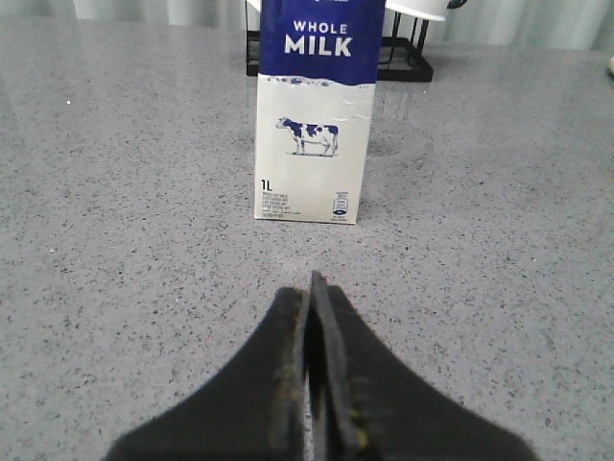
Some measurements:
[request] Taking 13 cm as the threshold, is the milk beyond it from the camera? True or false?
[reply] True
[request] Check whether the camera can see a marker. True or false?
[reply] False
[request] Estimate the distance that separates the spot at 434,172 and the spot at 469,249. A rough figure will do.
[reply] Straight line: 10 cm.
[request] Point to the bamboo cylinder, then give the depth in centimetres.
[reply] I can't find the bamboo cylinder in this picture.
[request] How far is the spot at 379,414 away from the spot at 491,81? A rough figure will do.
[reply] That's roughly 61 cm.
